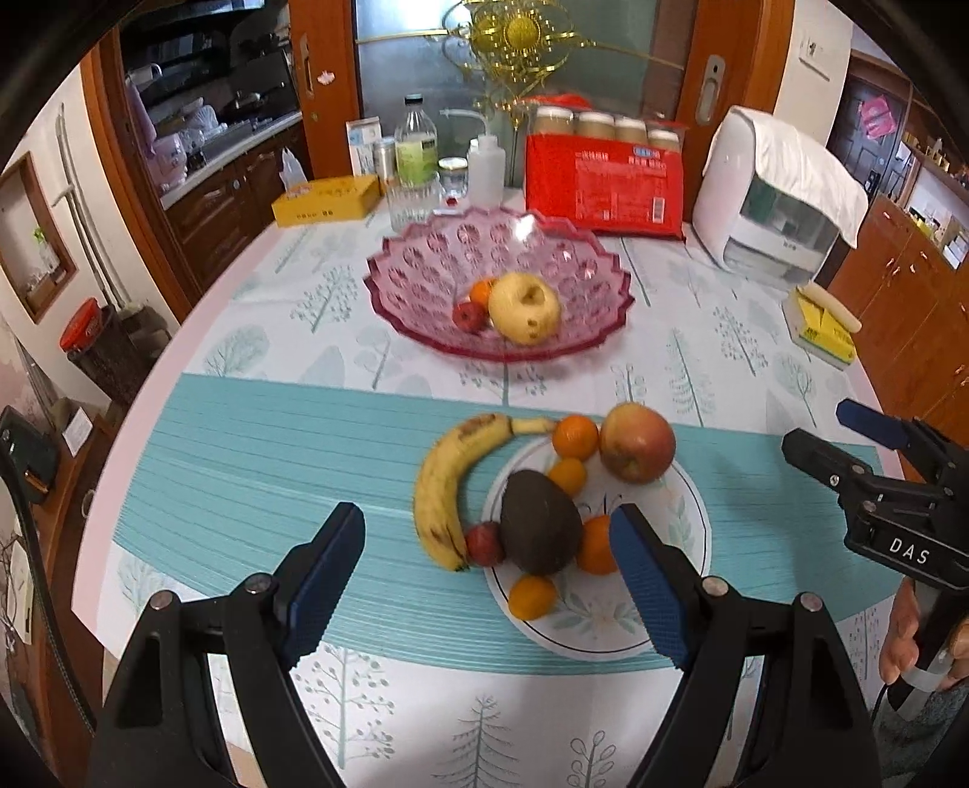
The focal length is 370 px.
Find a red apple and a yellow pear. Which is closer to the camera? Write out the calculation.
Red apple: at (638, 443), depth ≈ 26.4 cm
Yellow pear: at (524, 306), depth ≈ 33.1 cm
Compare the depths: 26.4 < 33.1
Closer: red apple
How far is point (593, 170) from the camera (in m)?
0.445
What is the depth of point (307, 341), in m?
0.387
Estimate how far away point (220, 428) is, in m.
0.320
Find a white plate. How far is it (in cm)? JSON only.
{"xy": [618, 618], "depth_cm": 24.1}
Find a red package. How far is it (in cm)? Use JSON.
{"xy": [606, 185], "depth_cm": 46.1}
